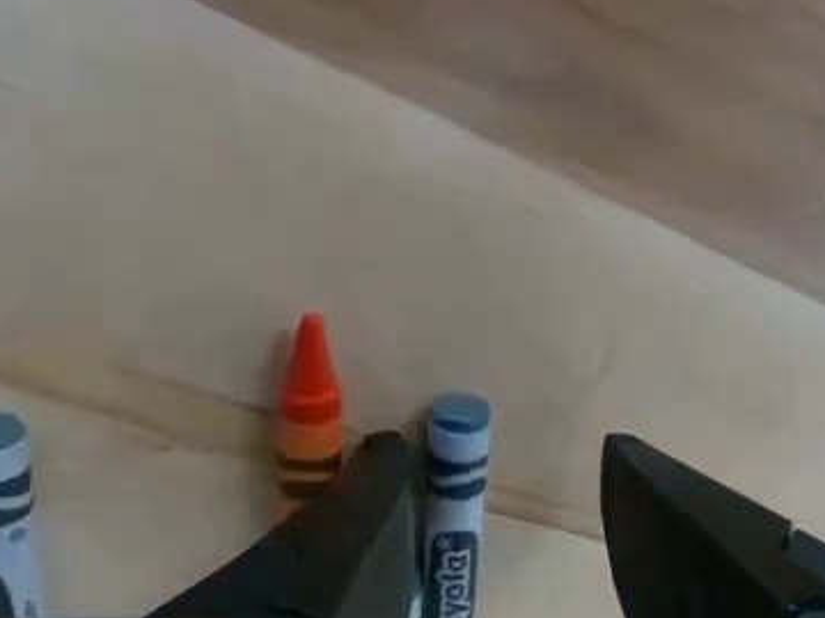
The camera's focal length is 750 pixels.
The sideways correction needed to align the end effector with the grey-blue crayon seen at (452, 509) is 1.0 cm left.
